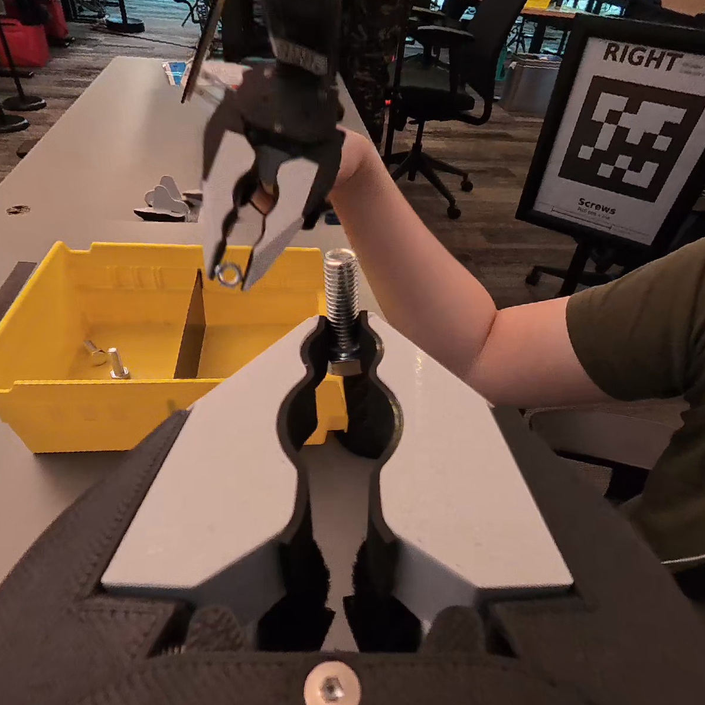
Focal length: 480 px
Q: Along the viewing direction, how far away is pixel column 149, row 291?
[1] 30.6cm [2] 54.2cm
A: 2
Q: Quick one: depth of pixel column 499, row 1?
[1] 214.5cm [2] 388.5cm
A: 1
Q: What's the distance between pixel column 149, row 291 and pixel column 464, row 233?
[1] 203.8cm [2] 122.7cm [3] 562.4cm [4] 338.6cm
A: 1
Q: What is the distance between the camera and pixel column 464, row 233?
[1] 235.3cm [2] 489.4cm
A: 1
Q: In this picture, how far from the camera is pixel column 570, row 137?
[1] 25.2cm [2] 75.7cm [3] 52.4cm [4] 36.4cm
A: 2
Q: Roughly how far is pixel column 94, row 418 from pixel column 368, row 5 in the actual scene?
[1] 90.5cm [2] 135.1cm [3] 201.7cm
A: 3
Q: What's the camera's distance to pixel column 94, row 418?
[1] 63.7cm [2] 39.1cm
A: 2
